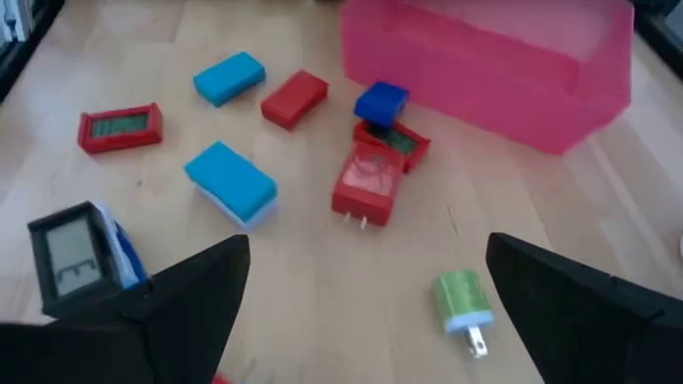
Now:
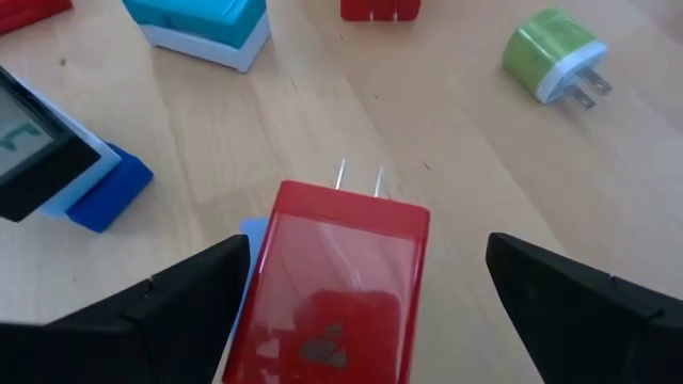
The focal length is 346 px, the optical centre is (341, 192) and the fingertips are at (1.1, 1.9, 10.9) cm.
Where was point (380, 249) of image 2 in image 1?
out of view
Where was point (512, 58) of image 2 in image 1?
[435, 290]
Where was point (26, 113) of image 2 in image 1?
[94, 251]
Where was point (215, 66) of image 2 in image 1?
[229, 221]
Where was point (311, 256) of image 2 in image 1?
out of view
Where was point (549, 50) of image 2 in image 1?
[454, 303]
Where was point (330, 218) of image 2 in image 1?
out of view
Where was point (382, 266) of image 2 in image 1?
out of view
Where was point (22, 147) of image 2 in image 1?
[83, 275]
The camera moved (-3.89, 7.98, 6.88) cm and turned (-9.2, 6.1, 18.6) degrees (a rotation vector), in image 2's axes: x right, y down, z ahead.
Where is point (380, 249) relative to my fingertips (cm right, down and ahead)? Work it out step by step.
In image 1: out of view, so can't triangulate
Estimated depth ≈ 9.1 cm
Right of the camera = (x - centre x) * depth / focal length = (380 - 341) * 9.1 / 346 = 1.0 cm
Down from the camera = (y - centre y) * depth / focal length = (249 - 192) * 9.1 / 346 = 1.5 cm
Offset = (right, down, depth) - fingertips = (1.0, 1.5, 9.1) - (1.1, 1.9, 10.9) = (-0.1, -0.4, -1.8) cm
Between the fingers? yes
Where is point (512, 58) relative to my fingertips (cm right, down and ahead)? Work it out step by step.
In image 1: (435, 290)
Lens distortion: small
Corrected for the turn = (435, 290) rotated by (9.2, -6.1, -18.6) degrees = (411, 204)
Disparity in y = 204 - 58 = 146 px
Pixels from centre = 204 - 192 = 12 px
Depth = (focal length * move down - pixels from centre * move ahead) / disparity = (346 * 7.98 - 12 * 6.88) / 146 = (2761.08 - 82.56) / 146 = 2678.52 / 146 = 18.3 cm
Right of the camera = (x - centre x) * depth / focal length = (512 - 341) * 18.3 / 346 = 9.0 cm
Down from the camera = (y - centre y) * depth / focal length = (58 - 192) * 18.3 / 346 = -7.1 cm
Offset = (right, down, depth) - fingertips = (9.0, -7.1, 18.3) - (1.1, 1.9, 10.9) = (7.9, -9.0, 7.4) cm
Between the fingers? no
